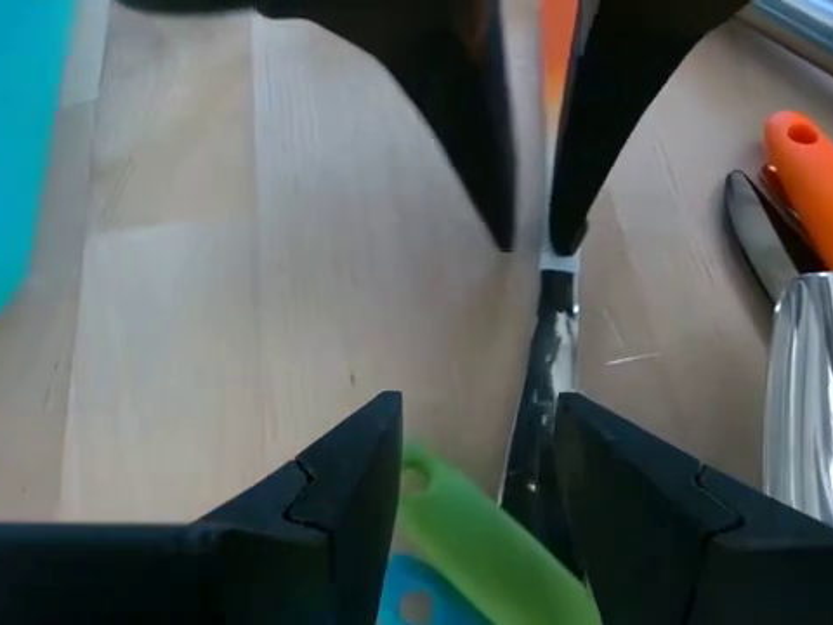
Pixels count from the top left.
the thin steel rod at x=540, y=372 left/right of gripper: Right
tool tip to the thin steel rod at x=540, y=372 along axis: 0.021 m
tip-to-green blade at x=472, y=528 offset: Left 0.001 m; down 0.021 m; back 0.007 m
